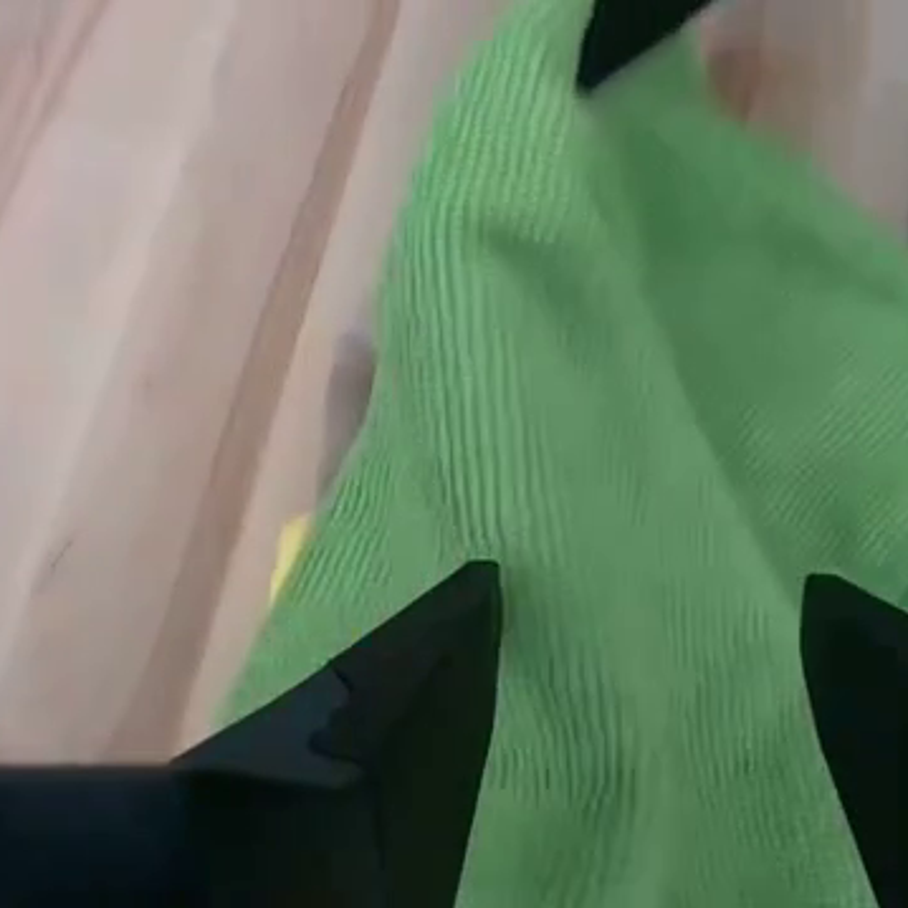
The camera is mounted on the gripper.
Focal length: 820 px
how far to strafe and how far to raise or lower to aim at the green towel at 600,239
(in cm)
left: 0.7 centimetres and up: 4.2 centimetres
Find the distance between the green towel at 600,239 and the camera. (in cm)
13.7 centimetres
